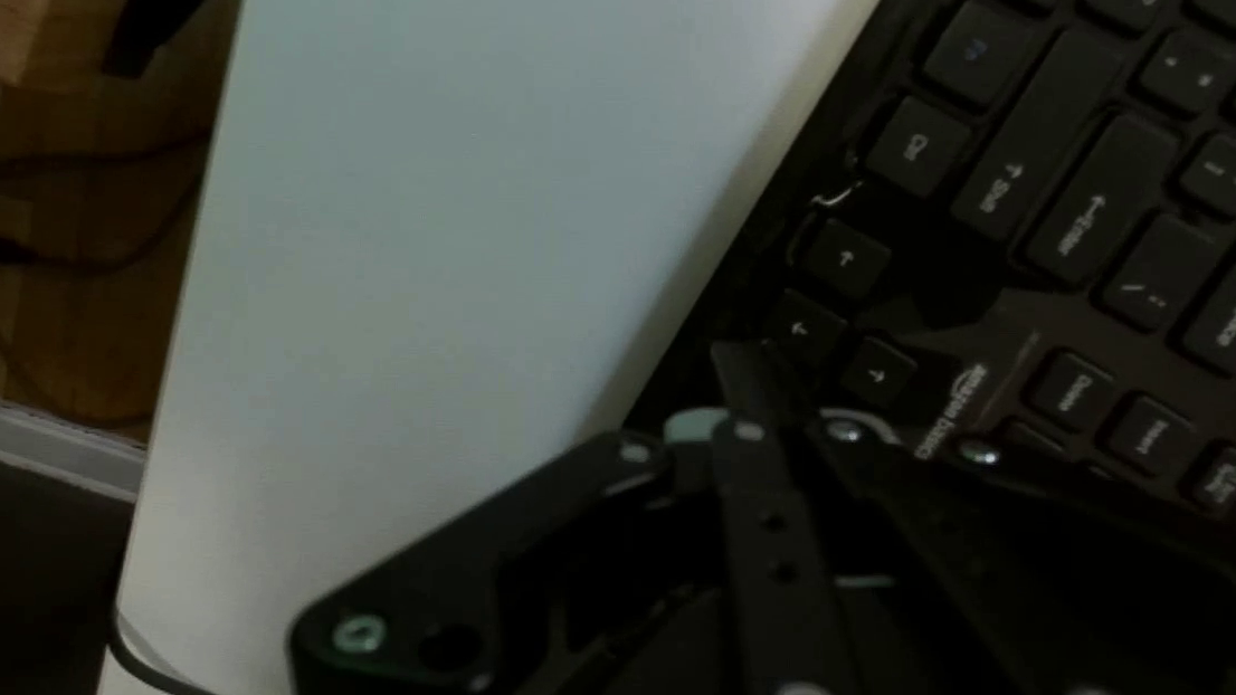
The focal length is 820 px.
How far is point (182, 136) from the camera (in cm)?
102.7
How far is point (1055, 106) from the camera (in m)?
0.18
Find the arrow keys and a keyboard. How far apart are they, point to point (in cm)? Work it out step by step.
Arrow keys: pixel (842, 257), depth ≈ 19.0 cm
Keyboard: pixel (1074, 231), depth ≈ 18.1 cm
Offset in the image plane ≈ 4.9 cm
Depth offset = 19.0 - 18.1 = 0.9 cm
Straight-line distance = √(offset in the image plane² + depth offset²) = √(4.9² + 0.9²) = 5.0 cm
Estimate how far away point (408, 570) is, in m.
0.10
